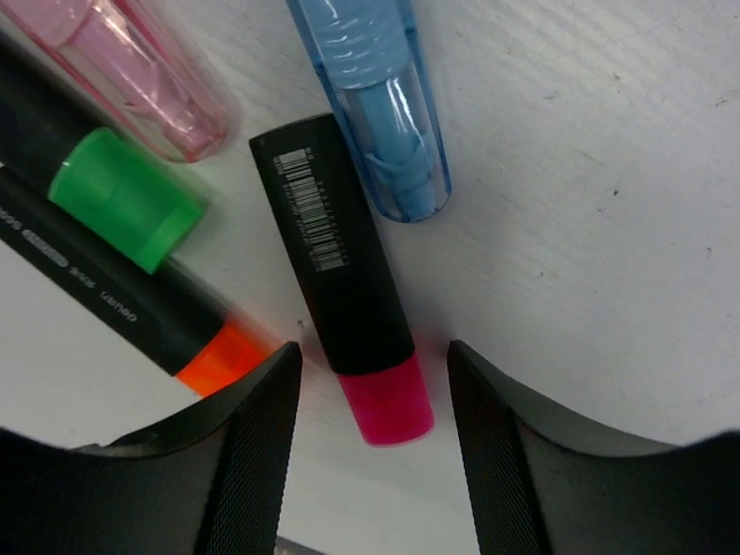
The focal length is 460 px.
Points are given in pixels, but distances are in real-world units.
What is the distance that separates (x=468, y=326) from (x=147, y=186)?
0.333 feet

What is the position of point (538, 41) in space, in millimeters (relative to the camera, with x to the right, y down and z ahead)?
(38, -58, 106)

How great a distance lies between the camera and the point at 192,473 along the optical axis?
0.063 metres

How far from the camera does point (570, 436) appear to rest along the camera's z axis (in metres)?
0.067

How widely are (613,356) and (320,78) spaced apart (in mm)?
123

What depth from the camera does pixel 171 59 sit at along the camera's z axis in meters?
0.107

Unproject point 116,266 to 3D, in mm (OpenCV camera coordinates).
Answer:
(-76, -5, 130)

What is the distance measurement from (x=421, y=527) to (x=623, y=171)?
16.4cm

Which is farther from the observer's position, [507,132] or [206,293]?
[206,293]

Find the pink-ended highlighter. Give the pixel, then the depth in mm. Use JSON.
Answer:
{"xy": [345, 272], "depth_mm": 124}

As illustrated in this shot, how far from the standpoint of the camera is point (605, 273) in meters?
0.134

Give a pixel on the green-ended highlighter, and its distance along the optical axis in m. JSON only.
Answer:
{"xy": [93, 185], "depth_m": 0.115}

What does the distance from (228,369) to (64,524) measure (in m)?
0.100

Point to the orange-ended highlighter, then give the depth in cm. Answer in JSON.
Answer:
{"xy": [139, 312], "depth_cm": 13.4}

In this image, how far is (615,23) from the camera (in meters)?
0.104

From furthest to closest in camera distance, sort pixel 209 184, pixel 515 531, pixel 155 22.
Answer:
pixel 209 184 → pixel 155 22 → pixel 515 531

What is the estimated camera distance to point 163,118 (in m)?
0.110

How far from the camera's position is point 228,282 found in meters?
0.144

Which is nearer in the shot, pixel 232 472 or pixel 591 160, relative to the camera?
pixel 232 472

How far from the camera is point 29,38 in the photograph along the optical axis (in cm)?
11.2
